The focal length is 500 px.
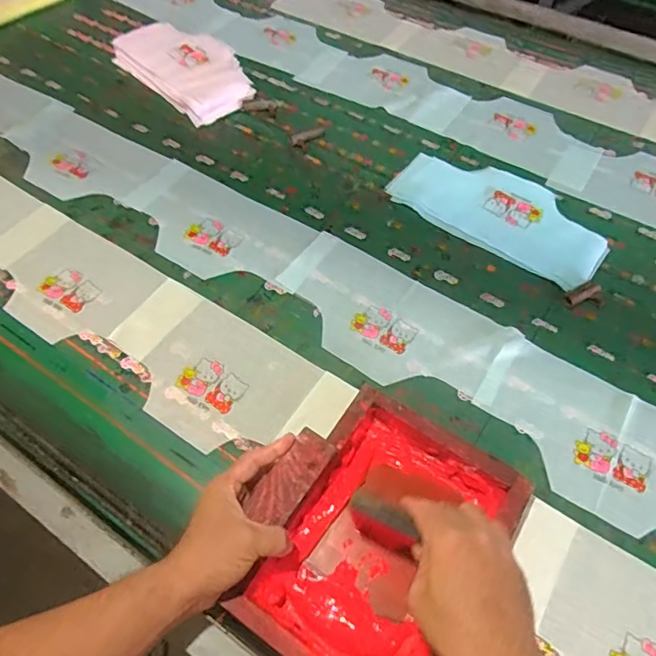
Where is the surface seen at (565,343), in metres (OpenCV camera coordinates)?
(0.317, 0.021, 0.669)

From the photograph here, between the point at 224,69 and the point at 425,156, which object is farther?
the point at 224,69

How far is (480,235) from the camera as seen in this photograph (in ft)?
2.519

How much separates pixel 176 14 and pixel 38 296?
0.829 meters

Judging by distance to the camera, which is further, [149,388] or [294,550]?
[149,388]

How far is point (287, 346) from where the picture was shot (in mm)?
660

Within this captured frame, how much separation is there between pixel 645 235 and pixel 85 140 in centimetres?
96.0

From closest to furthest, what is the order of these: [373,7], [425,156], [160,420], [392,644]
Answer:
[392,644]
[160,420]
[425,156]
[373,7]

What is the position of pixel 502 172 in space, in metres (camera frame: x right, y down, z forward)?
(0.298, -0.266, 0.855)

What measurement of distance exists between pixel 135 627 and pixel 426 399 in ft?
1.250

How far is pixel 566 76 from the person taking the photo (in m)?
0.999

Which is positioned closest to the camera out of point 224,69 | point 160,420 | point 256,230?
point 160,420

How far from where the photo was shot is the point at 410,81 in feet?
3.342

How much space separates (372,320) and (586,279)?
0.318 metres

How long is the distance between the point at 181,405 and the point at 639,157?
872mm

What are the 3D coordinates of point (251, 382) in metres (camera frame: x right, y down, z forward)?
(-0.097, 0.069, 0.634)

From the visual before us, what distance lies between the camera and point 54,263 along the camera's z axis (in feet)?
2.423

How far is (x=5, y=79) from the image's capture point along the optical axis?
0.988 meters

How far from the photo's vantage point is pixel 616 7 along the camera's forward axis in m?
1.590

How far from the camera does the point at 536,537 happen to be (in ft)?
1.748

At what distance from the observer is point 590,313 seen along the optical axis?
0.686 metres

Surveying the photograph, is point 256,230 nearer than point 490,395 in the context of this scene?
No

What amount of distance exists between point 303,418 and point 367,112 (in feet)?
2.089
